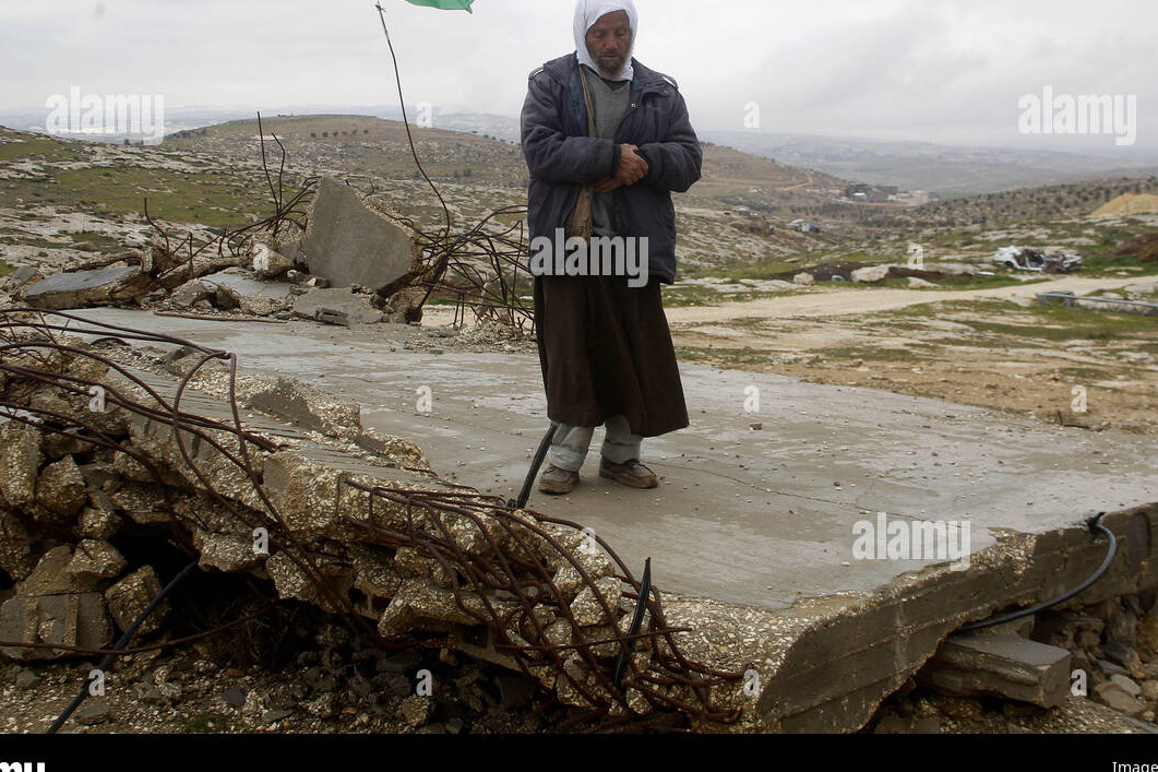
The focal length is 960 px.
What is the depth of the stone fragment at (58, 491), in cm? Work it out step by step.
Edges: (65, 456), (65, 518)
True size ~ 24.0 cm
Apparent size = 518 - 456 = 62 px
Depth = focal length * true size / apparent size = 960 * 24.0 / 62 = 371.6 cm
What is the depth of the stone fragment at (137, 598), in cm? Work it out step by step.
Edges: (124, 575), (153, 632)
True size ~ 23.9 cm
Apparent size = sqrt((153 - 124)**2 + (632 - 575)**2) = 64 px
Depth = focal length * true size / apparent size = 960 * 23.9 / 64 = 358.5 cm
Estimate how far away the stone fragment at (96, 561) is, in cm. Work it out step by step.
Edges: (68, 564), (126, 564)
True size ~ 21.6 cm
Apparent size = 126 - 68 = 58 px
Depth = focal length * true size / apparent size = 960 * 21.6 / 58 = 357.5 cm
